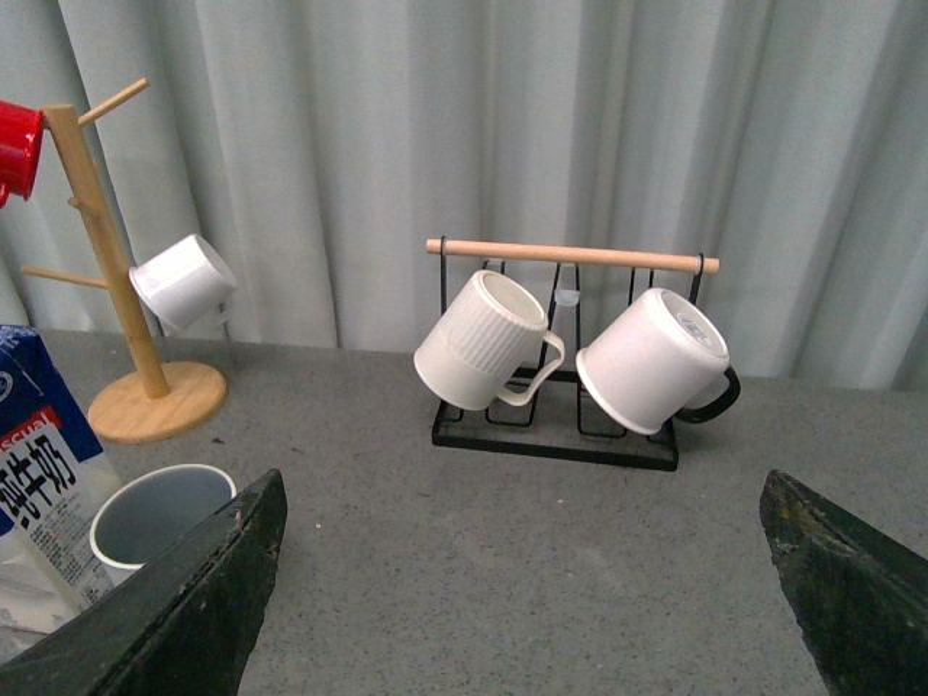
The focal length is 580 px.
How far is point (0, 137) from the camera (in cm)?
41.4
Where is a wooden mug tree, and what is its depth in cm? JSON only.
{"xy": [166, 399], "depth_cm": 59.0}
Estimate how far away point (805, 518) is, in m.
0.09
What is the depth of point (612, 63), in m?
0.54
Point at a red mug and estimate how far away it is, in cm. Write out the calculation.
Pixel: (21, 123)
Edges: (21, 108), (21, 196)
Size in the image = 196 - 108 = 88 px
Real size: about 6.5 cm
Distance = focal length * real size / size in the image = 580 * 6.5 / 88 = 42.8 cm
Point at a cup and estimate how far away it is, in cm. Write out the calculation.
Pixel: (490, 329)
Edges: (451, 403), (533, 298)
Size in the image = sqrt((533 - 451)^2 + (403 - 298)^2) = 133 px
Real size: about 11.3 cm
Distance = focal length * real size / size in the image = 580 * 11.3 / 133 = 49.3 cm
